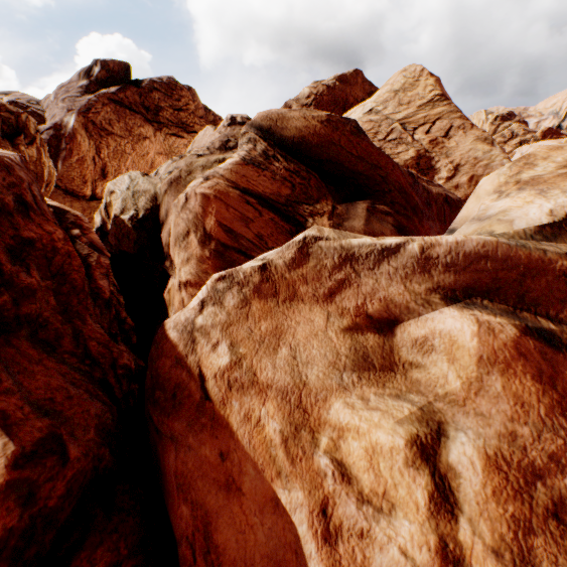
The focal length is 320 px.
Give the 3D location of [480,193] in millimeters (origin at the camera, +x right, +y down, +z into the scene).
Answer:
(3798, -1721, 6097)

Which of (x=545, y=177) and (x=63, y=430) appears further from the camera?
(x=545, y=177)

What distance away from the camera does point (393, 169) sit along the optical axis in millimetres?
11384

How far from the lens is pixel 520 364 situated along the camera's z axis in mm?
3567

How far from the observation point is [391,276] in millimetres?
4693

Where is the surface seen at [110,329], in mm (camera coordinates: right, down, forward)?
(-4393, 1179, 8315)

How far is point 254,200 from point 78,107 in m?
28.6

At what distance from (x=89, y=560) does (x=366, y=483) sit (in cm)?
335

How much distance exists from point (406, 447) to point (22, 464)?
13.9 feet

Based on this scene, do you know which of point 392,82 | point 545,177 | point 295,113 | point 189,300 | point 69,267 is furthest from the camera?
point 392,82

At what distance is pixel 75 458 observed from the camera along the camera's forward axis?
3.93 metres

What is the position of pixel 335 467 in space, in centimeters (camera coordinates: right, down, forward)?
(68, 238, 414)

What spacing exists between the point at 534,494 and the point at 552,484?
0.69ft

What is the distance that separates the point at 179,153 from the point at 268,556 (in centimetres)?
3583

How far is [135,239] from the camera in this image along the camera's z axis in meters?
12.7

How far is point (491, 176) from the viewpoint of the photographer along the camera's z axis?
20.9 ft

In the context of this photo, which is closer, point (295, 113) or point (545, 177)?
point (545, 177)

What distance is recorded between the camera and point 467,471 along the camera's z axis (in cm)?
355

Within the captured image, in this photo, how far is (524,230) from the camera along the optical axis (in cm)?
429

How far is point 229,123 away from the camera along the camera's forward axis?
51.3ft

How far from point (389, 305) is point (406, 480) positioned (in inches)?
88.2

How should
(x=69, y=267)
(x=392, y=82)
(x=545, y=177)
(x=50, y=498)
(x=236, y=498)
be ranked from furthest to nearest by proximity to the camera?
(x=392, y=82) → (x=69, y=267) → (x=545, y=177) → (x=236, y=498) → (x=50, y=498)

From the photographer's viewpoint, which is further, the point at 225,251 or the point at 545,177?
the point at 225,251
